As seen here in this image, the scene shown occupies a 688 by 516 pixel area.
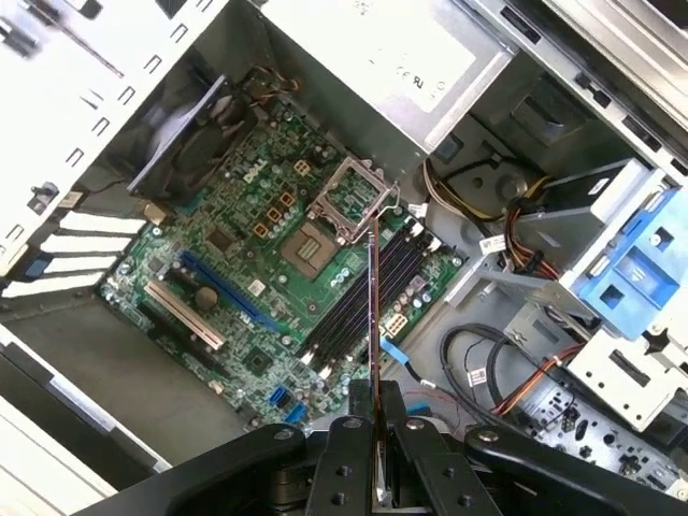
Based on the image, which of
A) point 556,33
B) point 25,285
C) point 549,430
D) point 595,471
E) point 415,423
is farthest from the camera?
point 549,430

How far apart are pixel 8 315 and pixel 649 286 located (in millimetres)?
406

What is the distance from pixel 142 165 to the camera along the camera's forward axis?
25.2cm

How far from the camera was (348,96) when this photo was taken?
0.850 feet

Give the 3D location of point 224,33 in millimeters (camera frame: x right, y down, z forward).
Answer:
(-72, -136, 251)

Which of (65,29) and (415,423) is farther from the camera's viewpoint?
(65,29)

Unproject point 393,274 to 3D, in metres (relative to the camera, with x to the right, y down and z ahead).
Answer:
(0.045, 0.011, 0.385)

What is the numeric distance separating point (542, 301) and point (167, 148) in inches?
10.74

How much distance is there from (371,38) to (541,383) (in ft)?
1.122

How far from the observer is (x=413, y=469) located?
0.306 ft

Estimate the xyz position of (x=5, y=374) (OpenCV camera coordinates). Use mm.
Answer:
(-190, 63, 235)

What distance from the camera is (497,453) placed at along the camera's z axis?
10.0 centimetres

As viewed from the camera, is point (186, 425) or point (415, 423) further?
point (186, 425)

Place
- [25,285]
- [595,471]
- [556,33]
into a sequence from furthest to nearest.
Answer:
[25,285]
[556,33]
[595,471]

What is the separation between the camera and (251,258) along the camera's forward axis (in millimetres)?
389

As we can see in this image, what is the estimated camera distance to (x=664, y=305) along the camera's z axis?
23.8 cm

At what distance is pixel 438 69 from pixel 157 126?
0.167m

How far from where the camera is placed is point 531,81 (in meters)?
0.260

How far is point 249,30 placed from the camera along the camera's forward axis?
27.3cm

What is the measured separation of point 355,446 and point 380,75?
0.209m

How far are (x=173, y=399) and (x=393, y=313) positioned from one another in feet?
0.658

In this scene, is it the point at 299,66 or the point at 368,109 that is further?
the point at 299,66

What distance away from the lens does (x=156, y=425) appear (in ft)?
0.993
